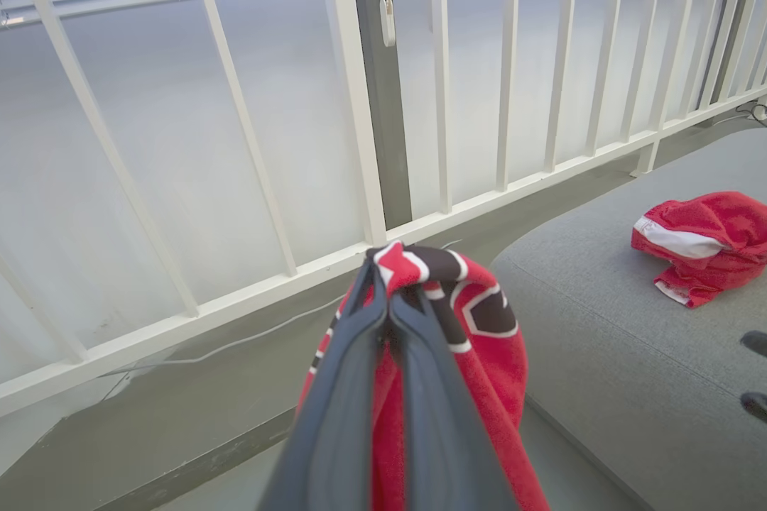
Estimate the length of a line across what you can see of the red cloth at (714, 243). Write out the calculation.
True size ≈ 12.1 cm
Edges: (693, 199), (735, 287)
Size in the image = √((735 - 693)² + (287 - 199)²) = 98 px
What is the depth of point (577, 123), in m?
1.104
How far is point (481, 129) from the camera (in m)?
1.061
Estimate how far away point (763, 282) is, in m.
0.425
